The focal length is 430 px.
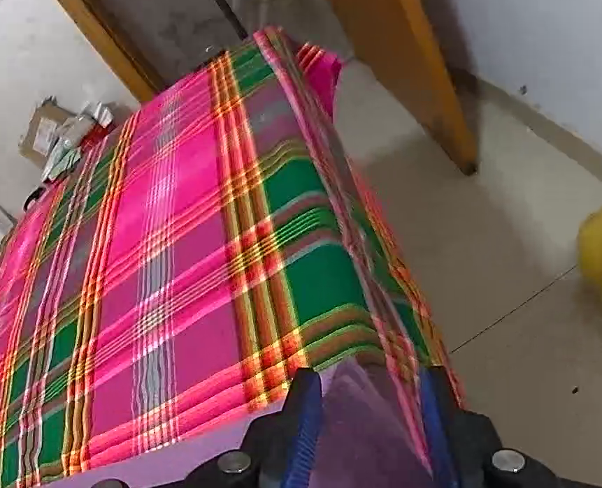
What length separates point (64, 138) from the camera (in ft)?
4.179

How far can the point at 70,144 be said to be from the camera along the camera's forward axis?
127.3cm

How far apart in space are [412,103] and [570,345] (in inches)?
34.48

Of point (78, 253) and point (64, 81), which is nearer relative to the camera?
point (78, 253)

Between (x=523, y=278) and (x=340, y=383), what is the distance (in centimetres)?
84.8

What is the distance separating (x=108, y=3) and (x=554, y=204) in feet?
5.705

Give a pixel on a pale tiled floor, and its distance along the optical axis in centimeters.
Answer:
(552, 336), 72.5 centimeters

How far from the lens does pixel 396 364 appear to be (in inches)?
6.37

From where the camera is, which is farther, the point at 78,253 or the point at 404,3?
the point at 404,3

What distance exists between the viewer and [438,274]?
96.8 centimetres

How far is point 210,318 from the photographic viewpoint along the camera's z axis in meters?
0.205

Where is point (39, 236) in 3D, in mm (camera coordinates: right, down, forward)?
(-338, -14, 478)

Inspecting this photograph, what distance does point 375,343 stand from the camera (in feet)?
0.518

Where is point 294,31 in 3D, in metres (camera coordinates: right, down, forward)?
(-0.057, -0.944, 1.746)

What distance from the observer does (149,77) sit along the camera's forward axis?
59.43 inches

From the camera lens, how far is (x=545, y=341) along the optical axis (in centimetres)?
72.9

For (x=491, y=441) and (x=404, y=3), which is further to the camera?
(x=404, y=3)

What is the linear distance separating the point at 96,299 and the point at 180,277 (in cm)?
9.2
